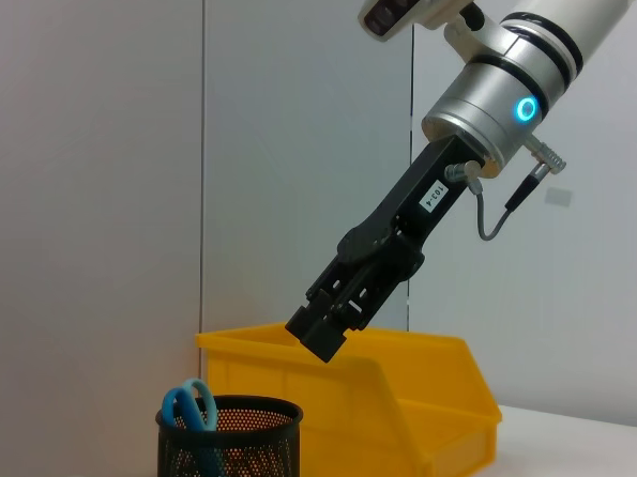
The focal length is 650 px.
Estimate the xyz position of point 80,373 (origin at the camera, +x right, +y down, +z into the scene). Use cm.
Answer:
(-17.8, 10.2, 49.0)

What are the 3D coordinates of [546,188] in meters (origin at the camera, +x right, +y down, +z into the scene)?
(0.282, -0.062, 0.816)

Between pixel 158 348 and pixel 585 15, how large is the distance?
40.1cm

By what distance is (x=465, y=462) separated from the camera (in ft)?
1.585

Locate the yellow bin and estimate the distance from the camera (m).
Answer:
[426,417], 0.561 m

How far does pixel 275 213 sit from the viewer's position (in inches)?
26.43

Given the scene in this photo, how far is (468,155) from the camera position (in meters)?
0.403

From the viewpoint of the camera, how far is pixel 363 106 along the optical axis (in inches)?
31.72

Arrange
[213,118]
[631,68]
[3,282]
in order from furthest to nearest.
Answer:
[631,68] > [213,118] > [3,282]

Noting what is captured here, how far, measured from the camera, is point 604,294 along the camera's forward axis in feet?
2.566

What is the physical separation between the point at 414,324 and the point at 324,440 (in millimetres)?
449

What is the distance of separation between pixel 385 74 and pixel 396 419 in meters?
0.530

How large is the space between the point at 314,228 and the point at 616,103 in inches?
15.12

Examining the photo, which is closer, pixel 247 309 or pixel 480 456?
pixel 480 456

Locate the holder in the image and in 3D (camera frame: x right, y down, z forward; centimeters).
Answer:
[228,459], at (-4.5, 11.2, 32.9)

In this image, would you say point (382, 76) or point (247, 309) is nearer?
point (247, 309)

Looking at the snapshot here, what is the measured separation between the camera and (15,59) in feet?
1.472

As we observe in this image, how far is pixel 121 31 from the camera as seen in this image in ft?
1.698

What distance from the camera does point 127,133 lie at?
0.523 metres
